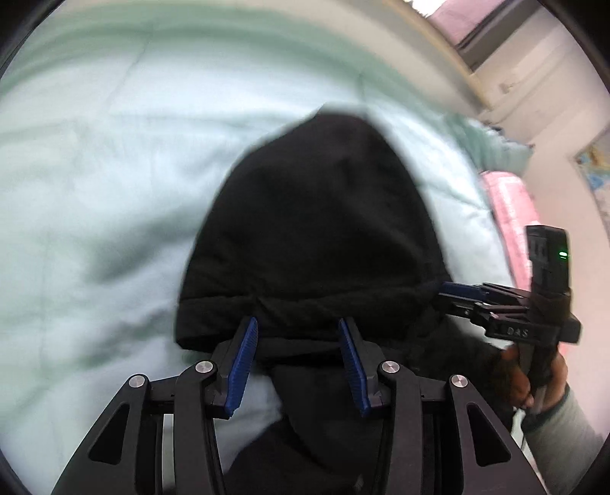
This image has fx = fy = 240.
Along the viewing direction, how far away is the point at 326,319? Use mm. Format: JSON
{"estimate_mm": 129}
How far off is the point at 474,138 from whoever took this picture? Use mm. Format: JSON
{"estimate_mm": 463}
Say which is nearer to the lens: the point at 270,189 or the point at 496,246. Format: JSON
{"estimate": "point at 270,189"}
The point at 233,76: less than 100 mm from camera? Format: JSON
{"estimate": false}
Say the depth of the point at 170,200. Use mm. Format: JSON
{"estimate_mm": 142}
